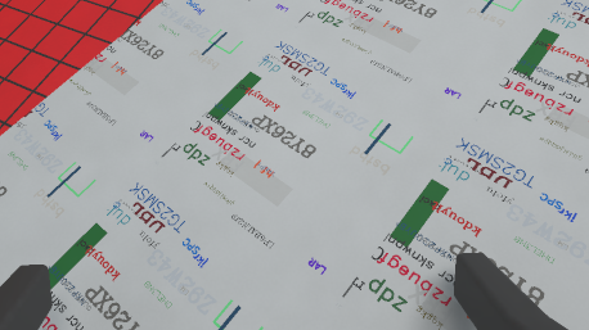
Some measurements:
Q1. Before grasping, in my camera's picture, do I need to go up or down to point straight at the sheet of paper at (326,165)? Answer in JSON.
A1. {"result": "up"}

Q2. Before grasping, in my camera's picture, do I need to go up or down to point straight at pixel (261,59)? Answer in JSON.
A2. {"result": "up"}

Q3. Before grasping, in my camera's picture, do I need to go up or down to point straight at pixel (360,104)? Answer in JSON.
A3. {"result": "up"}

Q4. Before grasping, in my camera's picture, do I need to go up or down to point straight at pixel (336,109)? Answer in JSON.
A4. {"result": "up"}

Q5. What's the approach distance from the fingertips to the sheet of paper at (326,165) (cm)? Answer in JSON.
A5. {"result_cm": 3}

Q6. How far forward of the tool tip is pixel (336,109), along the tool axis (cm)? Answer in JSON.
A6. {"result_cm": 5}

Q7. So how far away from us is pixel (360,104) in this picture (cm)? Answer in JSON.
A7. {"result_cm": 17}

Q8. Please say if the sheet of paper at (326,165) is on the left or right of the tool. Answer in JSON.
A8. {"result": "right"}

